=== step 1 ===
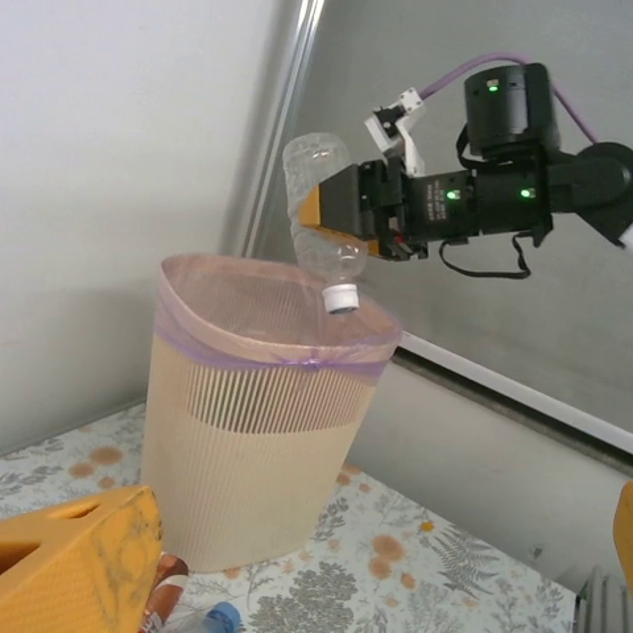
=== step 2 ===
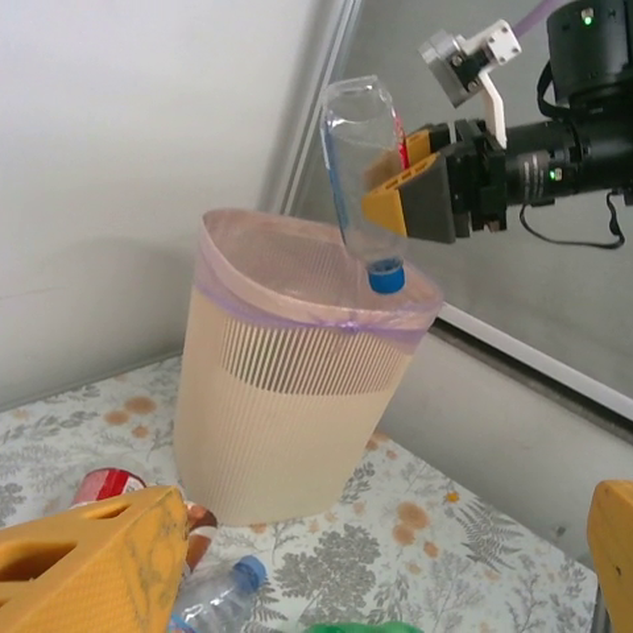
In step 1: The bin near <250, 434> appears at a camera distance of 50.8 centimeters.
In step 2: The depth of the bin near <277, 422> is 51.9 centimeters.
